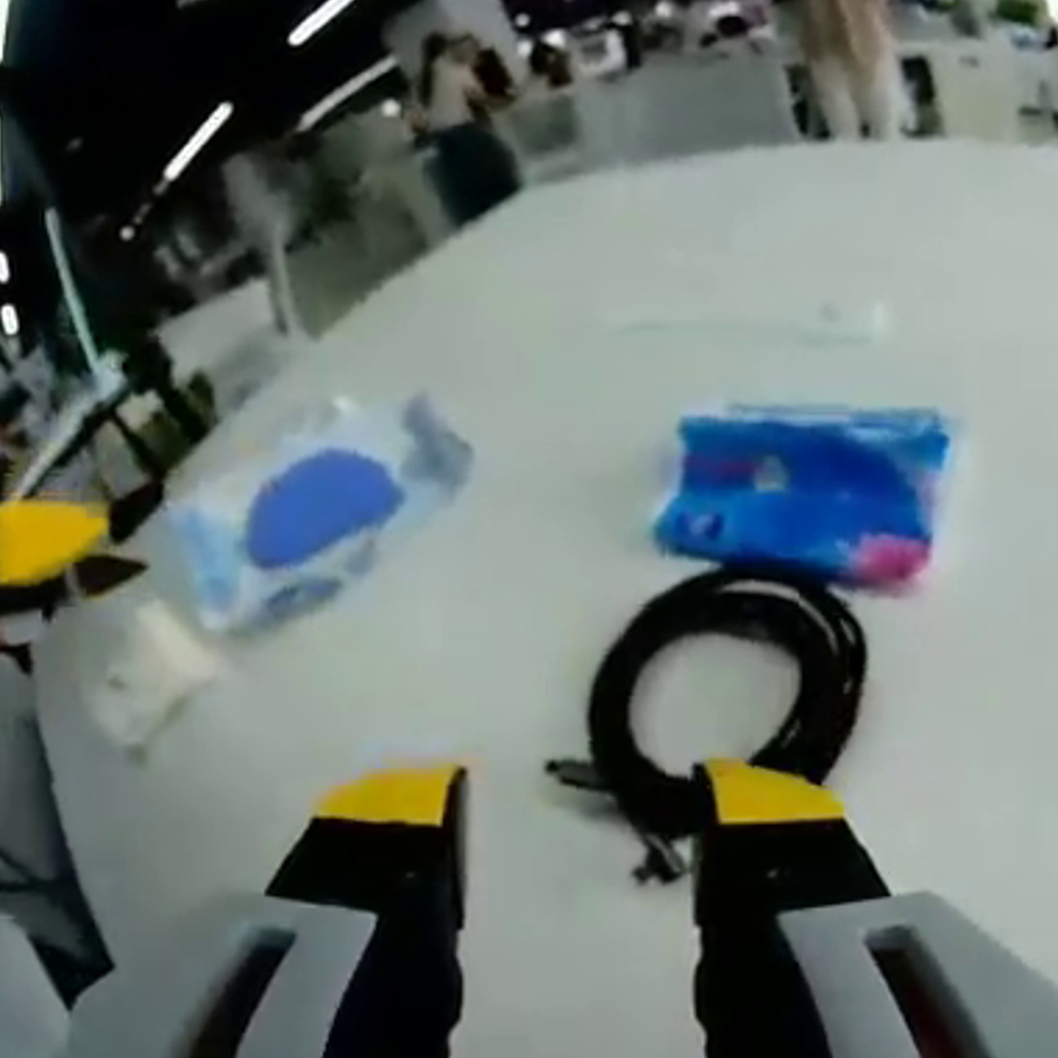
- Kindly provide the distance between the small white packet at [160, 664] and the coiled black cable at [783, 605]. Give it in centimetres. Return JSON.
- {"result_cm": 35.2}
